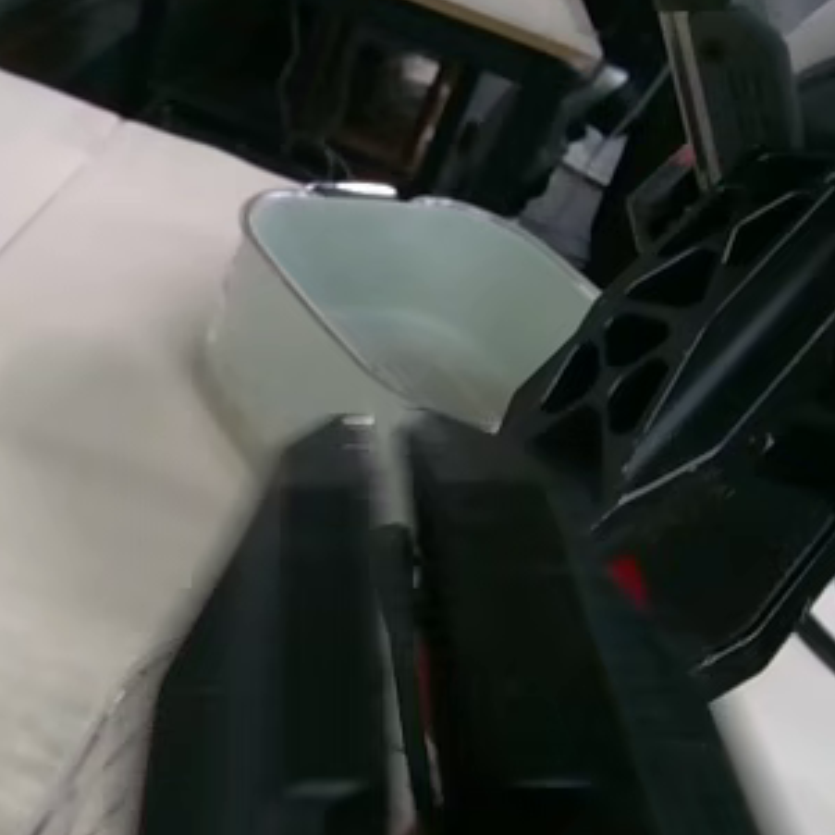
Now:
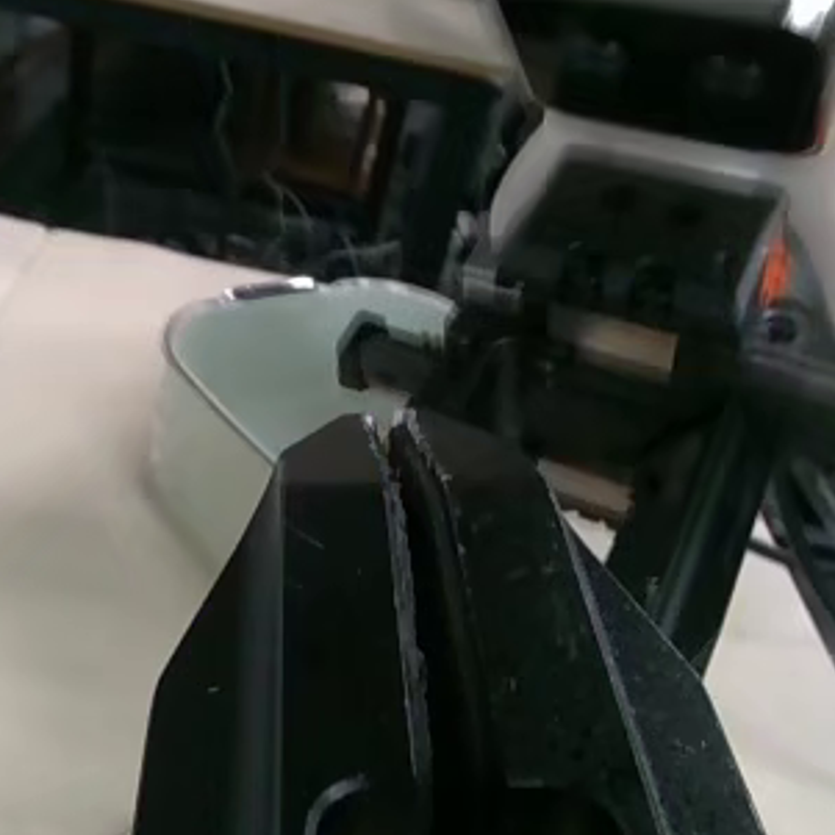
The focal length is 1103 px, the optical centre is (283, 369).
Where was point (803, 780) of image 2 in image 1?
[830, 766]
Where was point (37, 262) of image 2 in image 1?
[107, 146]
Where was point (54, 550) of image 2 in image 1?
[97, 416]
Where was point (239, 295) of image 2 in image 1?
[320, 192]
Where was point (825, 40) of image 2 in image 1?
moved
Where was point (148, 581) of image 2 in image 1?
[189, 461]
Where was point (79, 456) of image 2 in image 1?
[131, 333]
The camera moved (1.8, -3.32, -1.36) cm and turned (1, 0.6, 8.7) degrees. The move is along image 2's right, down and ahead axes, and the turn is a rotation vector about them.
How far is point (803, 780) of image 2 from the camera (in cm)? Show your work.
Match in image 1: (830, 766)
Lens distortion: small
Corrected for the turn = (830, 766) rotated by (-1, -0.6, -8.7) degrees = (874, 699)
Shift in y = 699 - 780 = -81 px
Pixels from centre = 699 - 369 = 330 px
Depth = (focal length * move down - pixels from centre * move ahead) / shift = (1103 * (-3.32) - 330 * (-1.36)) / (-81) = (-3661.96 - (-448.8)) / (-81) = -3213.16 / (-81) = 39.7 cm
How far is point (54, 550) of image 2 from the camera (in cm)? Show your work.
Match in image 1: (97, 416)
Lens distortion: small
Corrected for the turn = (97, 416) rotated by (-1, -0.6, -8.7) degrees = (96, 464)
Shift in y = 464 - 550 = -86 px
Pixels from centre = 464 - 369 = 95 px
Depth = (focal length * move down - pixels from centre * move ahead) / shift = (1103 * (-3.32) - 95 * (-1.36)) / (-86) = (-3661.96 - (-129.2)) / (-86) = -3532.76 / (-86) = 41.1 cm
